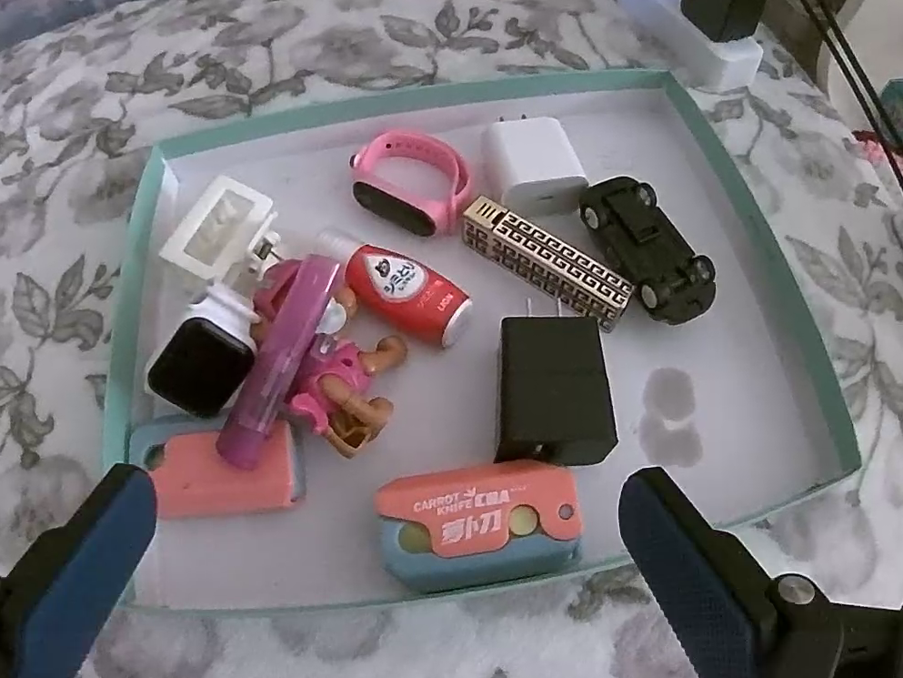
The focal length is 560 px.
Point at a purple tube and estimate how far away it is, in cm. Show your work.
Position in the image: (278, 365)
Endpoints: (230, 464), (324, 256)
Apparent size = sqrt((324 - 230)^2 + (464 - 256)^2) = 228 px
Real size: about 8.2 cm
Distance from the camera = focal length * real size / apparent size = 560 * 8.2 / 228 = 20.1 cm
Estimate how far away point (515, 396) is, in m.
0.189
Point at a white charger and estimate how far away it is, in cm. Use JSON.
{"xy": [533, 165], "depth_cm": 24.2}
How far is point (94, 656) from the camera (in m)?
0.180
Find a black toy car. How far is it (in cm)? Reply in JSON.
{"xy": [647, 251], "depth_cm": 21.7}
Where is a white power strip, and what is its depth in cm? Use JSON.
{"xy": [686, 34], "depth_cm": 29.8}
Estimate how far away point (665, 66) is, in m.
0.312
